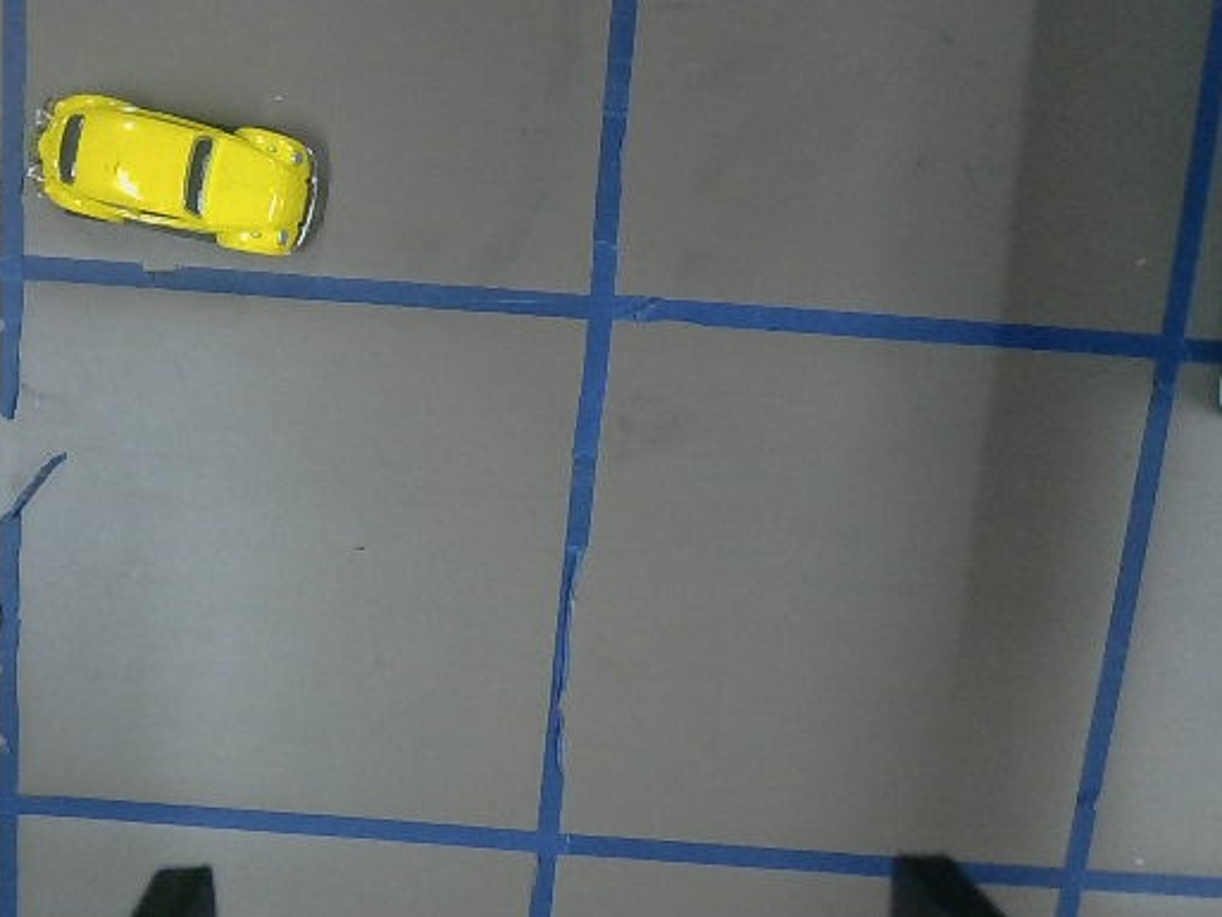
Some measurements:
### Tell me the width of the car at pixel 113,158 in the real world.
around 42 millimeters

